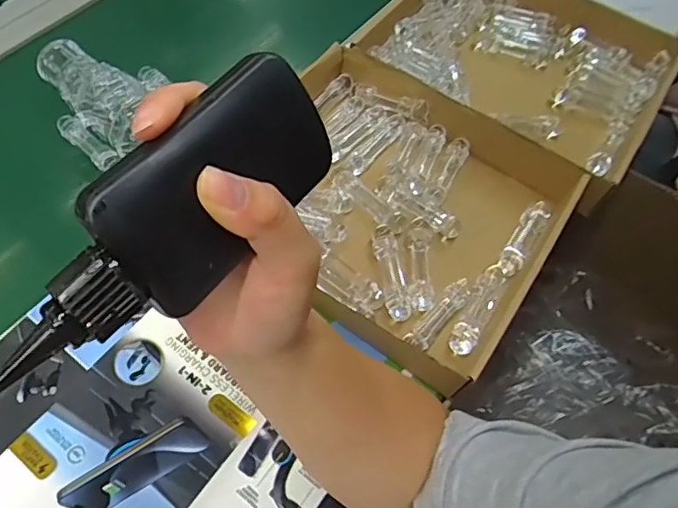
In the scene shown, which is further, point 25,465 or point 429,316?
point 429,316

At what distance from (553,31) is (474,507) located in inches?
25.01

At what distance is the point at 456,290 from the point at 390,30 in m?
0.356

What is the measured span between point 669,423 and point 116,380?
796 mm

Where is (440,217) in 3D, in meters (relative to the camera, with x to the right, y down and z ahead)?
(0.101, -0.037, 0.575)

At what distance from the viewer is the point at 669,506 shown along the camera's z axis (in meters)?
0.262

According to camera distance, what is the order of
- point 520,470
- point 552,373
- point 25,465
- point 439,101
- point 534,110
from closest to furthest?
point 520,470, point 25,465, point 439,101, point 534,110, point 552,373

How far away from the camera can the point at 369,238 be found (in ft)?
1.845

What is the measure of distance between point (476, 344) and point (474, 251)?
0.158m

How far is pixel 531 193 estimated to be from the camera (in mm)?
609

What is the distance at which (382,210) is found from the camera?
22.50 inches

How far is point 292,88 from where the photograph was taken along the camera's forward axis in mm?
201

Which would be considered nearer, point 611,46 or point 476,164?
point 476,164

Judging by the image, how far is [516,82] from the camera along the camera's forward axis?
2.445 feet

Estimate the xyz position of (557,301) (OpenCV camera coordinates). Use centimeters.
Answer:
(35.8, 7.6, 97.3)

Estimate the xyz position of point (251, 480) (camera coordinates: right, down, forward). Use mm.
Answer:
(-69, 176, 439)

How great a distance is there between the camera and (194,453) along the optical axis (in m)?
0.443

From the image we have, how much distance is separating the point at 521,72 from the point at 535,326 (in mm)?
399

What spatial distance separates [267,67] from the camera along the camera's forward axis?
192 mm

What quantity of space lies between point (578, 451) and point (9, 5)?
2.584 feet

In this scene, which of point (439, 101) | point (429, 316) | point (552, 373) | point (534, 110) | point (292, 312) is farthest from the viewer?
point (552, 373)

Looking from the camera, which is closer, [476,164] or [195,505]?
[195,505]

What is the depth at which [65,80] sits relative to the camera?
58.2 cm
